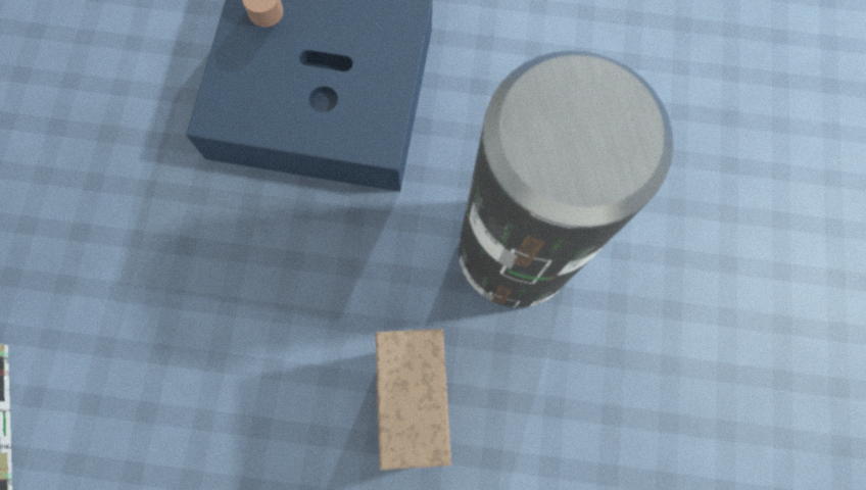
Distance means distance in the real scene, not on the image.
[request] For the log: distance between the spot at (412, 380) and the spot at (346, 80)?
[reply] 143 mm.
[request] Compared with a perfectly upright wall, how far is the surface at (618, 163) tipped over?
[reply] 90°.
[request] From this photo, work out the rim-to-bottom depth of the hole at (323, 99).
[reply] 5 mm.
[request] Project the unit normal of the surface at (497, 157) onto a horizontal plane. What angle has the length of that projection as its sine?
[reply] 45°.
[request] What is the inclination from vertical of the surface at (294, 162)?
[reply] 0°.
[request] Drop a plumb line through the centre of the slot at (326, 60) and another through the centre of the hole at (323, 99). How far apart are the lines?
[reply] 19 mm.
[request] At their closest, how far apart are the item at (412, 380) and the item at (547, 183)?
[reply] 30 mm.
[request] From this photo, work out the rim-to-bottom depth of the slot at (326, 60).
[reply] 10 mm.
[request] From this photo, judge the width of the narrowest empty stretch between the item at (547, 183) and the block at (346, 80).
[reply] 35 mm.
